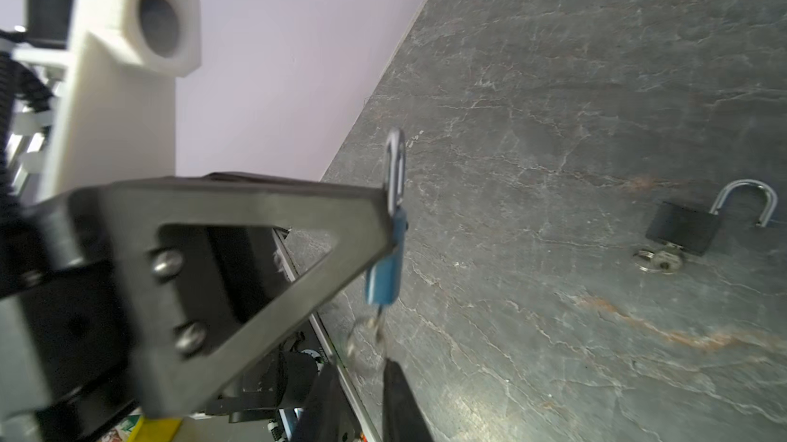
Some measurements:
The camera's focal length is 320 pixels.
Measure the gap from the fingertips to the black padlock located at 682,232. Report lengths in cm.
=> 27.0 cm
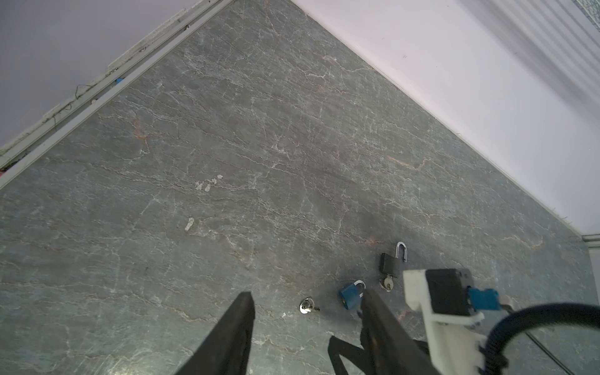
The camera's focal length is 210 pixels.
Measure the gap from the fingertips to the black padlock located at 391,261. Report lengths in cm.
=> 29.2 cm
